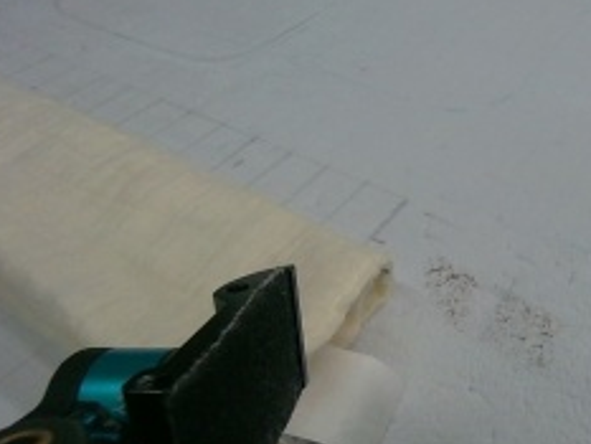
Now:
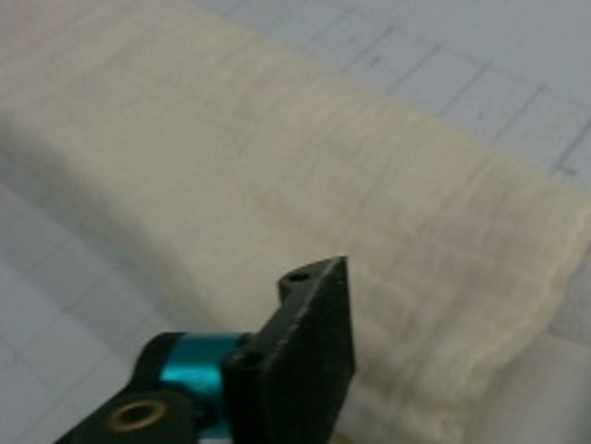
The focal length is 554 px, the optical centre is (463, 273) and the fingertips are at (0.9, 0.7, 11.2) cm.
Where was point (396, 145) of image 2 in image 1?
[240, 222]
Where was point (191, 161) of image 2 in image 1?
[74, 235]
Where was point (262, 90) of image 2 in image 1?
[139, 182]
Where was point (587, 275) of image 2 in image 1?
[384, 313]
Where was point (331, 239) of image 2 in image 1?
[182, 285]
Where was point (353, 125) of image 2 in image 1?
[208, 207]
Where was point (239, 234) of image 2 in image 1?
[109, 287]
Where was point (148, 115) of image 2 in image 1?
[40, 201]
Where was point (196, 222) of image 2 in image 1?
[76, 275]
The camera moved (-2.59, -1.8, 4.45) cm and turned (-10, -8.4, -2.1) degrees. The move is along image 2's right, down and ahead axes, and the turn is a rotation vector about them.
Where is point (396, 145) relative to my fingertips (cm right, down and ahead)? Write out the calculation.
Match in image 1: (240, 222)
Lens distortion: small
Without the rotation = (240, 222) rotated by (10, 8.4, 2.1) degrees = (328, 120)
Parallax in x = 328 - 396 = -68 px
Pixels from centre = 328 - 463 = -135 px
Depth = (focal length × move right - pixels from centre × move ahead) / parallax = (554 × (-2.59) - (-135) × 4.45) / (-68) = (-1434.86 - (-600.75)) / (-68) = -834.11 / (-68) = 12.3 cm
Right of the camera = (x - centre x) × depth / focal length = (396 - 463) × 12.3 / 554 = -1.5 cm
Down from the camera = (y - centre y) × depth / focal length = (145 - 273) × 12.3 / 554 = -2.8 cm
From the fingertips = (right, down, depth) - fingertips = (-1.5, -2.8, 12.3) - (0.9, 0.7, 11.2) = (-2.4, -3.5, 1.1) cm
Would the fingertips close on that exact spot? no
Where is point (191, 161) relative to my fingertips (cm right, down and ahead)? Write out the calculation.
Match in image 1: (74, 235)
Lens distortion: small
Without the rotation = (74, 235) rotated by (10, 8.4, 2.1) degrees = (179, 131)
Parallax in y = 131 - 161 = -30 px
Pixels from centre = 131 - 273 = -142 px
Depth = (focal length × move down - pixels from centre × move ahead) / parallax = (554 × (-1.8) - (-142) × 4.45) / (-30) = (-997.2 - (-631.9)) / (-30) = -365.3 / (-30) = 12.2 cm
Right of the camera = (x - centre x) × depth / focal length = (191 - 463) × 12.2 / 554 = -6.0 cm
Down from the camera = (y - centre y) × depth / focal length = (161 - 273) × 12.2 / 554 = -2.5 cm
From the fingertips = (right, down, depth) - fingertips = (-6.0, -2.5, 12.2) - (0.9, 0.7, 11.2) = (-6.9, -3.2, 1.0) cm
Would the fingertips close on that exact spot? no
